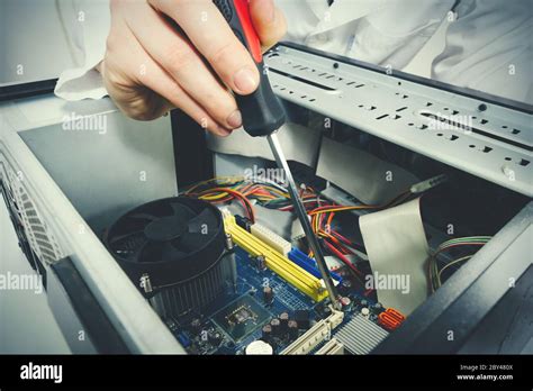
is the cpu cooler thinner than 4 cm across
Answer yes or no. no
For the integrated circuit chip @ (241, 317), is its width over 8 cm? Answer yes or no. no
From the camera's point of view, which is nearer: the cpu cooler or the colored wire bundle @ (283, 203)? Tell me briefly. The cpu cooler, it seems.
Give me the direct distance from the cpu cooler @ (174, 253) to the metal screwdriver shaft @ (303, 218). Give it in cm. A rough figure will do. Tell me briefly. Estimated: 9 cm.
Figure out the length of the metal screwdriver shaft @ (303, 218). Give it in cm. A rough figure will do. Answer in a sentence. I'd guess 12 cm.
